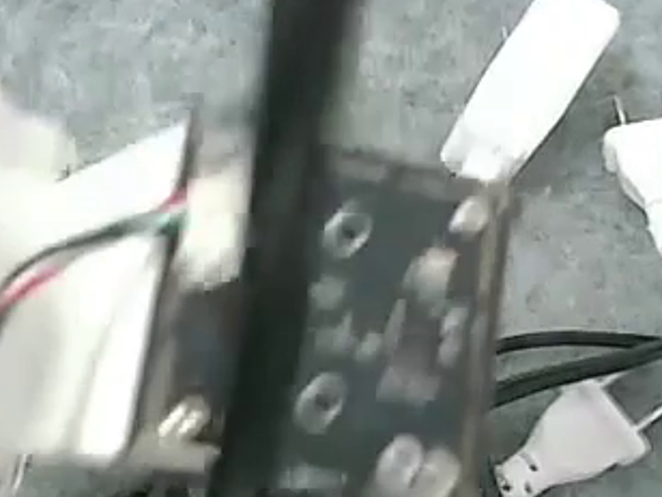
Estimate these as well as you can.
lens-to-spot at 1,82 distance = 10 inches
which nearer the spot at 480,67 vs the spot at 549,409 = the spot at 549,409
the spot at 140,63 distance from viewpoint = 11 inches
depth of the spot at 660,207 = 10 inches
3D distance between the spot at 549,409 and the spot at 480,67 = 4 inches
